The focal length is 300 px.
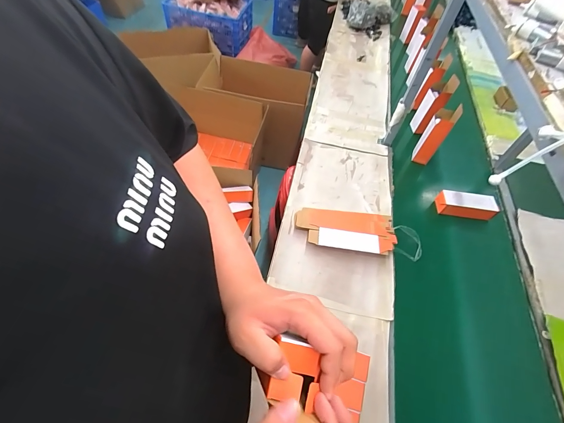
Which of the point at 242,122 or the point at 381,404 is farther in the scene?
the point at 242,122

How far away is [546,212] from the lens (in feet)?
3.680

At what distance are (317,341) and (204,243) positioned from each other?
141 mm

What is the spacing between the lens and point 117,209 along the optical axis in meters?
0.207

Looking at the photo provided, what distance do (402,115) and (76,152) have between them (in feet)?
3.603

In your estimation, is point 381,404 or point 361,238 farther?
point 361,238

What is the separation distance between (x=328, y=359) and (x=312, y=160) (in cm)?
91.3

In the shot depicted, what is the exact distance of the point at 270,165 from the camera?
6.877ft

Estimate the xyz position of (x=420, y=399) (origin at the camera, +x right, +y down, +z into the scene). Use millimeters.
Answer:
(368, 499, 787)

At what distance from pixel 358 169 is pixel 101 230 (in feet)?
3.337

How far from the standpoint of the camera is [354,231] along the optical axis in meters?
0.893

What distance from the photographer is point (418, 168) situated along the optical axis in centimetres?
140.3

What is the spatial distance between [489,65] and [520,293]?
1.374 meters

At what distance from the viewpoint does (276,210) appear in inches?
59.58

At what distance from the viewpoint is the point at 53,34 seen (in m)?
0.197

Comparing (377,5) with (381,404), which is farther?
(377,5)

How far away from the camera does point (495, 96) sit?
140.7 cm

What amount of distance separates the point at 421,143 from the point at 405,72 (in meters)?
0.707

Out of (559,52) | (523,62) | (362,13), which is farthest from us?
(362,13)

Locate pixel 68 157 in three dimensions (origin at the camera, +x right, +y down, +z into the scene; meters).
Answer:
(-0.133, -0.034, 0.185)

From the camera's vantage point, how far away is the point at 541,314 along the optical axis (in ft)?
2.698

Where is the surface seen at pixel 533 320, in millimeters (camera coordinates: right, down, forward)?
(699, 303, 826)

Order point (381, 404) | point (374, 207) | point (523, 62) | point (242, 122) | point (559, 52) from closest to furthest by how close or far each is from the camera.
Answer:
point (559, 52) → point (523, 62) → point (381, 404) → point (374, 207) → point (242, 122)
